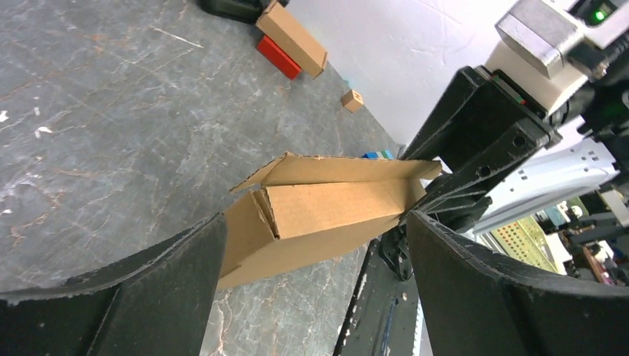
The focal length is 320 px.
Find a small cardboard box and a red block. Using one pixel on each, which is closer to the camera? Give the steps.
Small cardboard box: at (328, 200), depth ≈ 20.7 cm
Red block: at (269, 50), depth ≈ 53.3 cm
Comparison: 20.7 < 53.3
Closer to the camera: small cardboard box
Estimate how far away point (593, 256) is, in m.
2.985
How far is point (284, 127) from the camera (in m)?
0.480
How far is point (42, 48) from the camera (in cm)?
27.9
